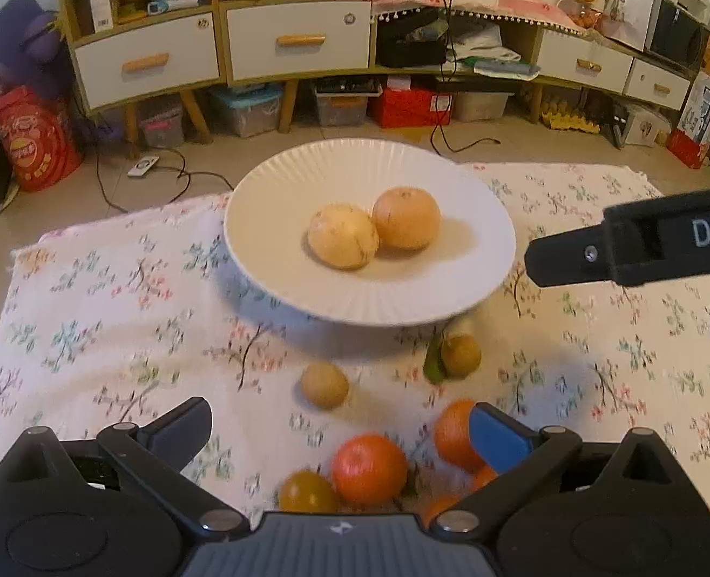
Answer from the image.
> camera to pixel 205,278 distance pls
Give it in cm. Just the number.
28.9
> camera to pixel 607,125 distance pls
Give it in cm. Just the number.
130.2
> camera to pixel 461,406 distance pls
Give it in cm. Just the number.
20.6
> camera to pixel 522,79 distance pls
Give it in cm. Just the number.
102.5
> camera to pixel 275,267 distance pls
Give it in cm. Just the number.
25.7
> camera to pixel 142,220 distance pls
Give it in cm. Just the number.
33.2
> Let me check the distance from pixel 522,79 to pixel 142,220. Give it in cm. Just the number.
114.3
